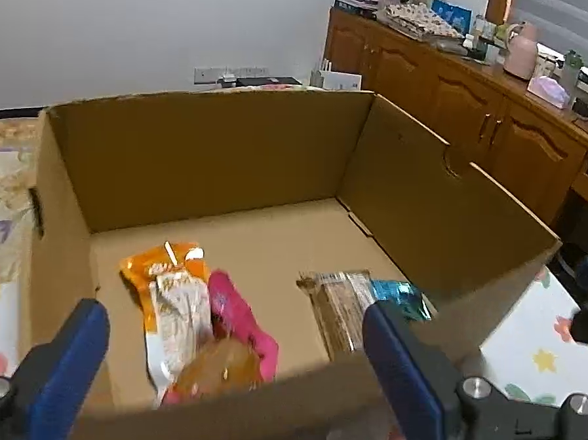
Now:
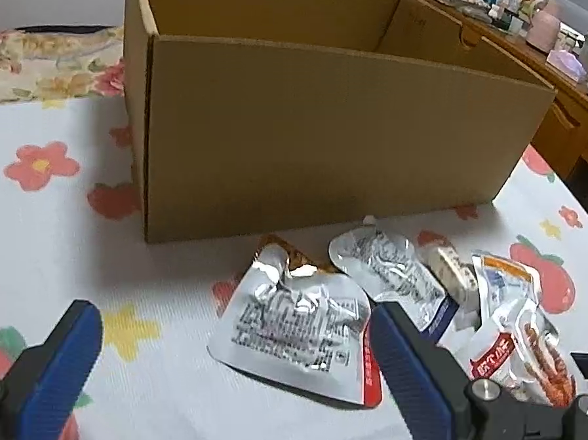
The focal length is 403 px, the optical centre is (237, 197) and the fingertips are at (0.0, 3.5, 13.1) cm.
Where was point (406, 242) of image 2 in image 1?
out of view
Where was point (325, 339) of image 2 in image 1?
out of view
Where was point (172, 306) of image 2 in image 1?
out of view
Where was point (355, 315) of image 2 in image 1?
out of view
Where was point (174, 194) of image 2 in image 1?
out of view
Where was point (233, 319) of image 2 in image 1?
out of view
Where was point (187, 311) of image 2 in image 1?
out of view
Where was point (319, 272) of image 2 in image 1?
out of view
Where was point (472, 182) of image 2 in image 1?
[457, 346]
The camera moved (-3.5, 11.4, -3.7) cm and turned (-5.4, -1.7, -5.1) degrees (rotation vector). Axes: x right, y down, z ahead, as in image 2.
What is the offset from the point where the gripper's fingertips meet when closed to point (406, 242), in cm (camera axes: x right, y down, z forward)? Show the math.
In image 1: out of view, so can't triangulate
Depth ≈ 24.3 cm
Right of the camera ≈ 10.9 cm
Down from the camera ≈ 2.9 cm
From the fingertips = (right, down, depth) - fingertips = (10.9, 2.9, 24.3) - (0.0, 3.5, 13.1) = (10.9, -0.6, 11.2) cm
Between the fingers? no
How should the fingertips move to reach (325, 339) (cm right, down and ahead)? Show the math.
In image 1: out of view, so can't triangulate
Depth ≈ 17.7 cm
Right of the camera ≈ 4.1 cm
Down from the camera ≈ 6.7 cm
From the fingertips = (right, down, depth) - fingertips = (4.1, 6.7, 17.7) - (0.0, 3.5, 13.1) = (4.1, 3.2, 4.6) cm
Between the fingers? no
